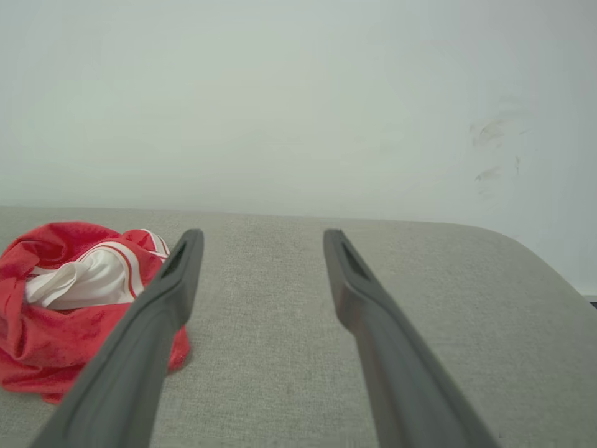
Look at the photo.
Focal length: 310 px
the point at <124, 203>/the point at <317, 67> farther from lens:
The point at <124, 203>.
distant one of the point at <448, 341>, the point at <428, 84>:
The point at <428, 84>.
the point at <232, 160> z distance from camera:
24 inches.
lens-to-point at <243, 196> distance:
26 inches.
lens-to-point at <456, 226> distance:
21 inches.
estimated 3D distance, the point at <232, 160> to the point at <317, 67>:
9 inches.
